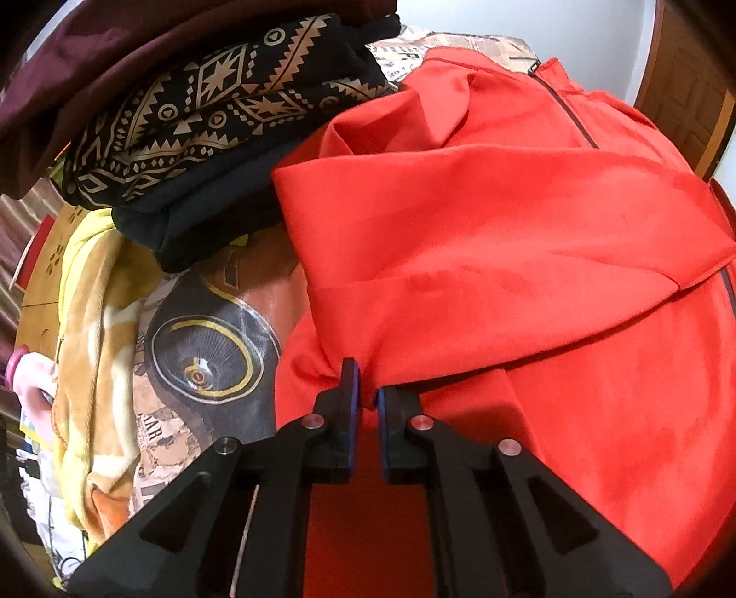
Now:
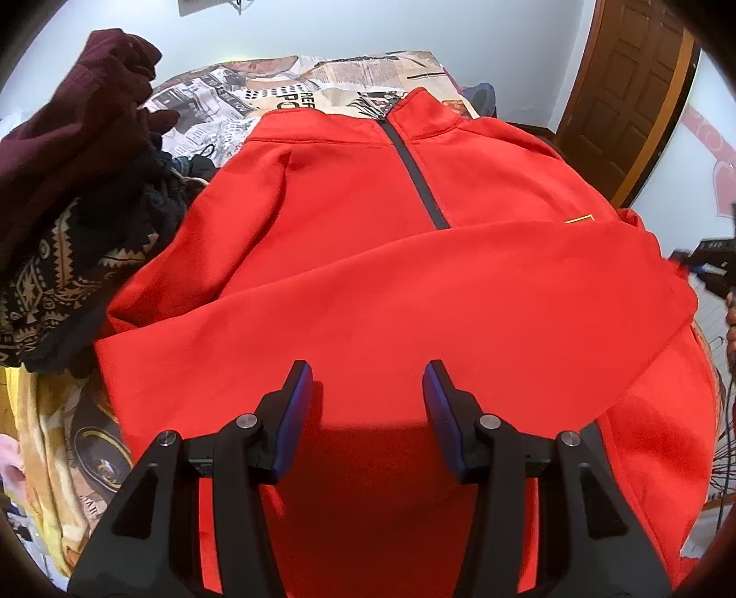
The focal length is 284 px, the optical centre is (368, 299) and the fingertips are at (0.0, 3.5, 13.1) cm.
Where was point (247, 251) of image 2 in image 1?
[453, 132]
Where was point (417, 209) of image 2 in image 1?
[578, 136]
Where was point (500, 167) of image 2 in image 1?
[625, 125]
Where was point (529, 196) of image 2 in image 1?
[648, 149]
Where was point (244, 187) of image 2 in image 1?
[440, 87]
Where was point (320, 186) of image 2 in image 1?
[502, 104]
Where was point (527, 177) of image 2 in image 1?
[643, 136]
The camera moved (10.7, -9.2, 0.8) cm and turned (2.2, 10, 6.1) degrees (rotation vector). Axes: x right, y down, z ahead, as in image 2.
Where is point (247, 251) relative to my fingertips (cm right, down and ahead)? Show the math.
Match in image 1: (453, 132)
Lens distortion: too large to triangulate
Depth by eye ≈ 19.1 cm
Right of the camera ≈ -8.8 cm
Down from the camera ≈ -3.4 cm
Offset = (right, down, depth) - fingertips = (-8.8, -3.4, 19.1) - (0.0, 3.5, 13.1) = (-8.8, -6.9, 6.0) cm
Between the fingers? no
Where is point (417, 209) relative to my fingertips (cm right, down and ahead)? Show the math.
Match in image 1: (578, 136)
Lens distortion: too large to triangulate
Depth by eye ≈ 19.5 cm
Right of the camera ≈ 3.5 cm
Down from the camera ≈ -6.5 cm
Offset = (right, down, depth) - fingertips = (3.5, -6.5, 19.5) - (0.0, 3.5, 13.1) = (3.5, -10.0, 6.4) cm
Between the fingers? no
